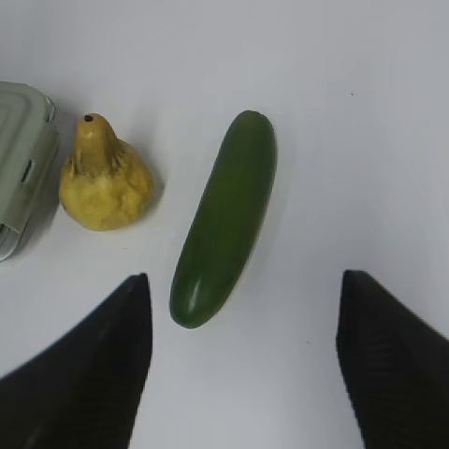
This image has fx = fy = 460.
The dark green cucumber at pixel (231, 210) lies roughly 8.2 in from the fingertips.
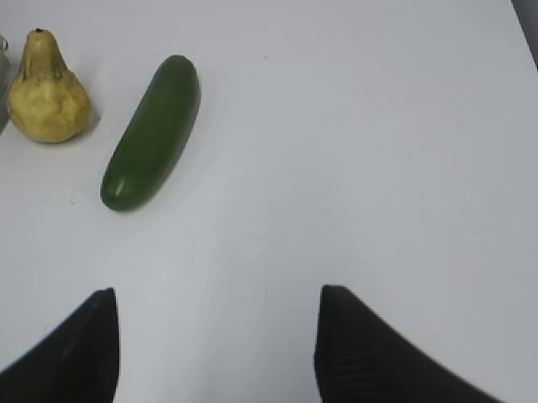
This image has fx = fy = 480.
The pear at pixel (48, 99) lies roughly 13.2 in from the fingertips.
